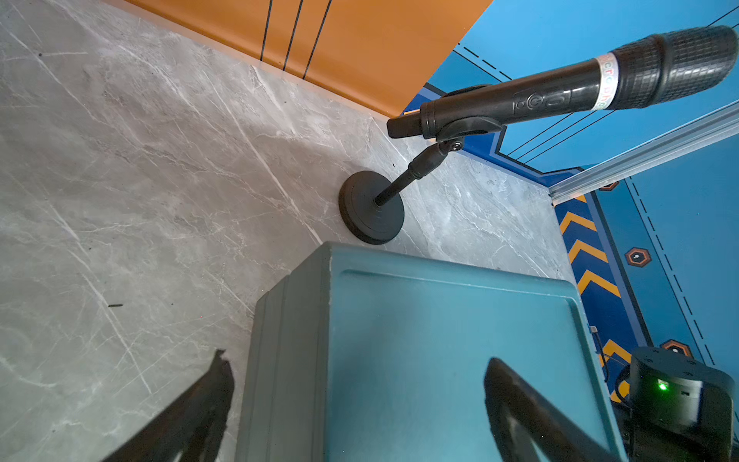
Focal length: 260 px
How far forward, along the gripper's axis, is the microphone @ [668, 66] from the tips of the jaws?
I'd say 13.5 centimetres.
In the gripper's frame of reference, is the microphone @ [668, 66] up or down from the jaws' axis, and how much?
Go 10.0 centimetres up.
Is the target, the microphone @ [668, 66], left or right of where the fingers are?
It's right for the microphone @ [668, 66].
